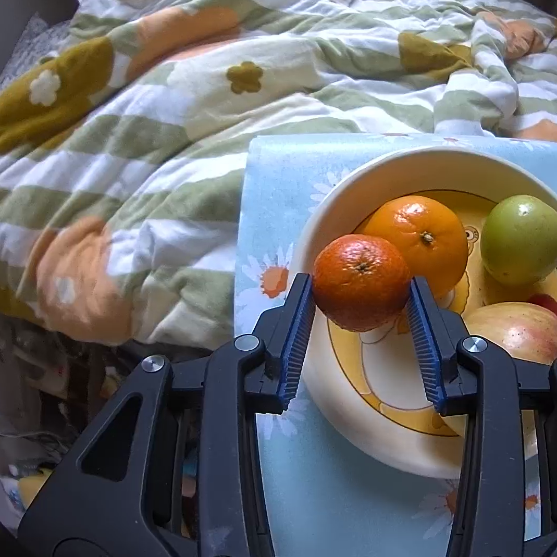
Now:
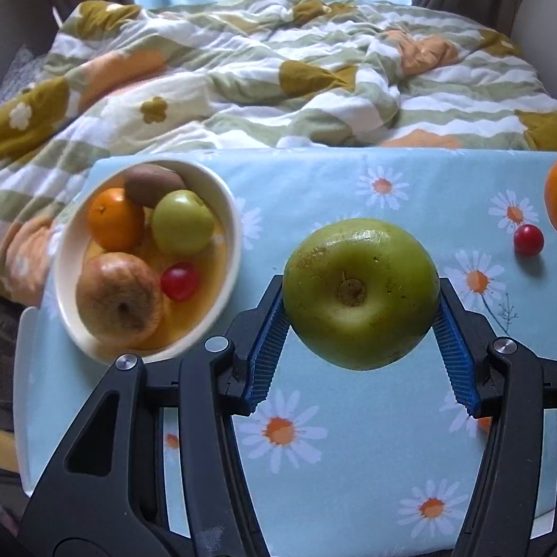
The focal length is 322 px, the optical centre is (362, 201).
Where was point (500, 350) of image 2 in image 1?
on the gripper
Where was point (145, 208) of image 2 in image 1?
hidden
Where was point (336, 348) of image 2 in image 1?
moved
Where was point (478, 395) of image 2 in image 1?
on the gripper
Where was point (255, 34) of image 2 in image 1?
[338, 0]
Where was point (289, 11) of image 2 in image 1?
out of view
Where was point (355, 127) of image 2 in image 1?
[505, 114]
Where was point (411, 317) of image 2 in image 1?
moved
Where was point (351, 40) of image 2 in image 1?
[444, 17]
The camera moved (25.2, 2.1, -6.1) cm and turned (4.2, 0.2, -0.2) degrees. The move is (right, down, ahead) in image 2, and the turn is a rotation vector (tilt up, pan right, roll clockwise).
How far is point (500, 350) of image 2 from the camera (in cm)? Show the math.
Same point in image 1: it moves with the camera, so can't triangulate
Estimated depth ~ 7.2 cm
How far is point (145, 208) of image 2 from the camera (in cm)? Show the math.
Same point in image 1: hidden, so can't triangulate
Estimated depth ~ 24.7 cm
